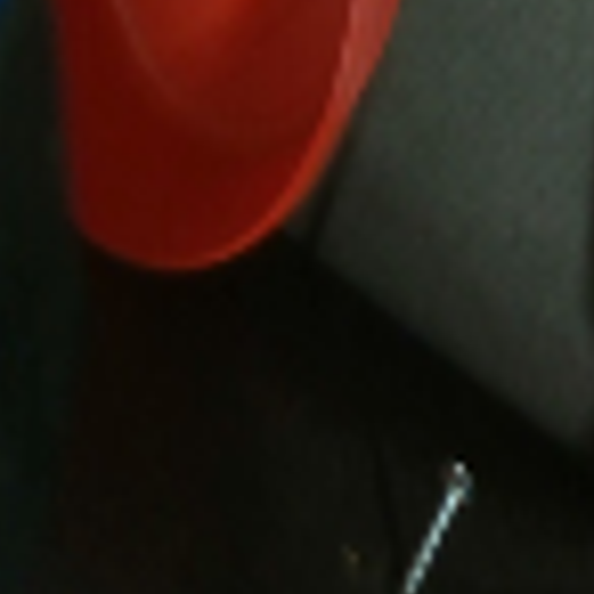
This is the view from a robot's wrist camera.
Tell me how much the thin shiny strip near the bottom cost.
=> I can't tell its price from the photo.
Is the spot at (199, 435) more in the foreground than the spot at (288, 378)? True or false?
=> true
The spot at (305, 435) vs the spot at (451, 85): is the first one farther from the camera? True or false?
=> false
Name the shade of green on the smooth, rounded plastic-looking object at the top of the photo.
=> It's red, not green.
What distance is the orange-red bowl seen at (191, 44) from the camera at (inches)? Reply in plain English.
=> That's 9.8 in.
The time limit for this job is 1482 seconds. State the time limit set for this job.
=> 1482 seconds
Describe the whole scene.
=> A glossy, rounded object hangs into a dim, blurry view from the upper left, and a grey textured surface fills the upper right. Below them is a very dark area, with a thin, shiny, light-coloured rod or strip rising from the bottom edge.
